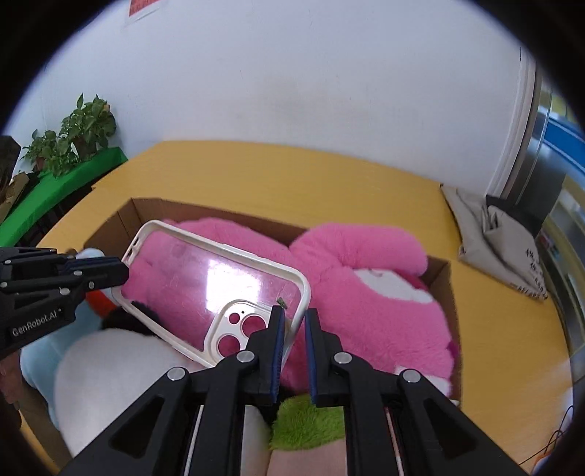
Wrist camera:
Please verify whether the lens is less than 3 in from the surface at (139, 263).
No
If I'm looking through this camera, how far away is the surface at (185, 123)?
70.0 cm
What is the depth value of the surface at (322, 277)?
16.8 cm
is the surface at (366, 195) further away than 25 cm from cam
Yes
